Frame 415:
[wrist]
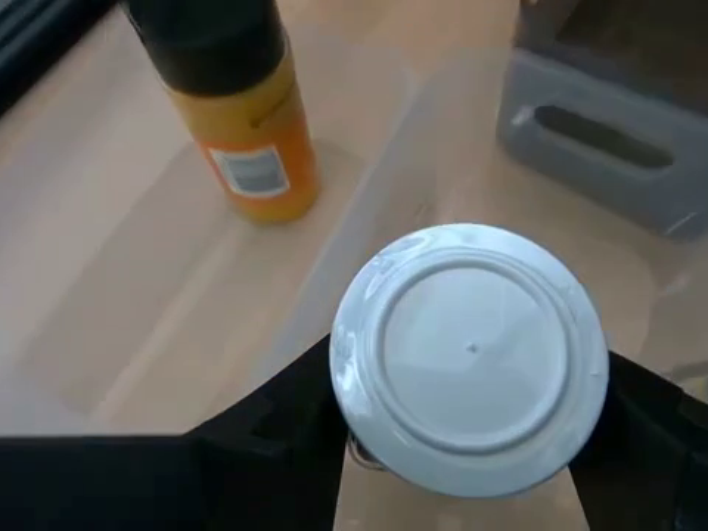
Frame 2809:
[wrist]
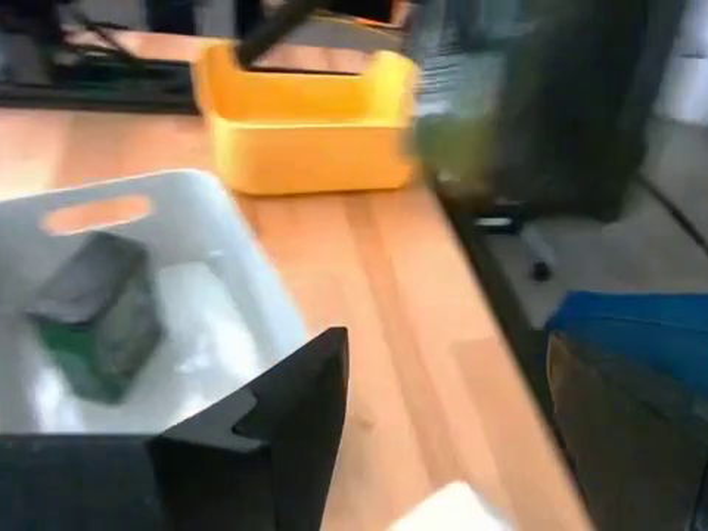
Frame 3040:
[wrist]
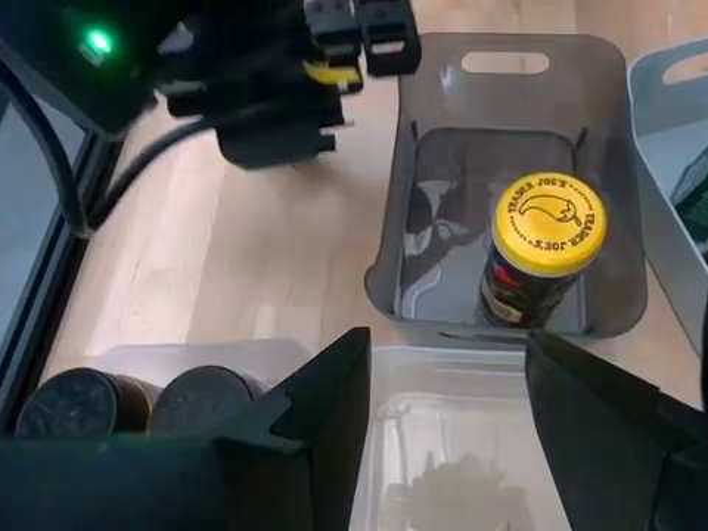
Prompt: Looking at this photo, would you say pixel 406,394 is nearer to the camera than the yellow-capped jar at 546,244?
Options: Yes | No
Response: No

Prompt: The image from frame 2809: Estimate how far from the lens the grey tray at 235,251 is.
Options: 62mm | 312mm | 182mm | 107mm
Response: 312mm

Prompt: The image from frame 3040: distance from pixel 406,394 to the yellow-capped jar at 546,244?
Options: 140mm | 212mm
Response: 140mm

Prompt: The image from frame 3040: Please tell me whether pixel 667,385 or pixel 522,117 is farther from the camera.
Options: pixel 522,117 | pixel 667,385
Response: pixel 522,117

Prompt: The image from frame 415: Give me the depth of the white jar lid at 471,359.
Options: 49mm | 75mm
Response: 75mm

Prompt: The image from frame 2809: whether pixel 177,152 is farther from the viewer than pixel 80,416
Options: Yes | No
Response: Yes

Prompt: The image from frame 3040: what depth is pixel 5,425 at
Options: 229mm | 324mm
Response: 324mm

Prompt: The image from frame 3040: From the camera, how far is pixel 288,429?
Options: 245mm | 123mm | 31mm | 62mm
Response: 62mm

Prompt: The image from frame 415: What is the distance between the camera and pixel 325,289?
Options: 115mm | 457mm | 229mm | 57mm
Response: 229mm

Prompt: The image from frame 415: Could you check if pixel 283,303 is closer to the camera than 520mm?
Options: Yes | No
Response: Yes

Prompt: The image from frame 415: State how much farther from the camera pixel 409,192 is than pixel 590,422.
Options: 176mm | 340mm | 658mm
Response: 176mm

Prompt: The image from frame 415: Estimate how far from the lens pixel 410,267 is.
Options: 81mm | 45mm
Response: 81mm

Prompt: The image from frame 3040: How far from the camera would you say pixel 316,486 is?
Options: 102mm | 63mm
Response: 63mm

